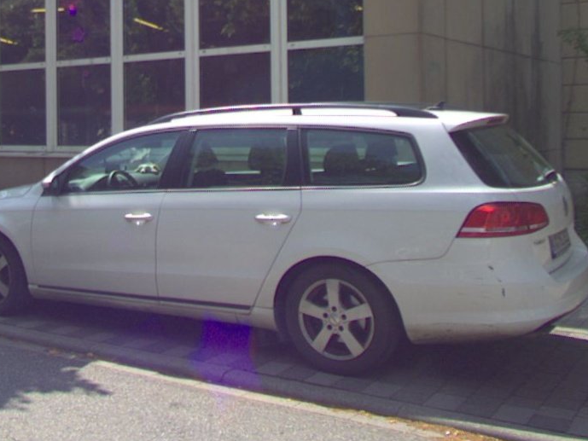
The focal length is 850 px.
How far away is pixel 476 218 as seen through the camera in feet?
15.5

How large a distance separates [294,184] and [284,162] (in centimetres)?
13

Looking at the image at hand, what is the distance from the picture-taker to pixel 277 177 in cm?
503

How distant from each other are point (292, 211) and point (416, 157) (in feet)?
2.42

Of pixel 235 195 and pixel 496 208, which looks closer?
pixel 496 208

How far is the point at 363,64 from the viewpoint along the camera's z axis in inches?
407

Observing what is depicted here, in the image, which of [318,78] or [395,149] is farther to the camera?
[318,78]

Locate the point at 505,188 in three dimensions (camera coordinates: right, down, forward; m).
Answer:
(1.04, -0.17, 4.74)

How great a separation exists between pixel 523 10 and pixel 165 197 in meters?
7.65

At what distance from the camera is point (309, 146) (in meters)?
5.14

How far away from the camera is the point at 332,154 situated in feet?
16.9

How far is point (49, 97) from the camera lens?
36.6ft

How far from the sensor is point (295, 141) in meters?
5.25

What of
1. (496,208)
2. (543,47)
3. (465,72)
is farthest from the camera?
(543,47)

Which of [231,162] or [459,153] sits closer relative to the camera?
[459,153]

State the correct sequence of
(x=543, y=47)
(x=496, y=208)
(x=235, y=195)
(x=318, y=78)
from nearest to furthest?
(x=496, y=208) < (x=235, y=195) < (x=318, y=78) < (x=543, y=47)

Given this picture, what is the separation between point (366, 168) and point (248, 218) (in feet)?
2.40

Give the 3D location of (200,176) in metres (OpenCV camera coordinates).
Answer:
(-0.58, -0.26, 5.41)

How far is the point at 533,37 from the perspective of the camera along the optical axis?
12.1 m

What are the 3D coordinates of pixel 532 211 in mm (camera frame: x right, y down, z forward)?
(1154, -63, 4725)

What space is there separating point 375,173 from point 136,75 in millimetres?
6330

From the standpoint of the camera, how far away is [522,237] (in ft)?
15.4

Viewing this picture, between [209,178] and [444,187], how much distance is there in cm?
140
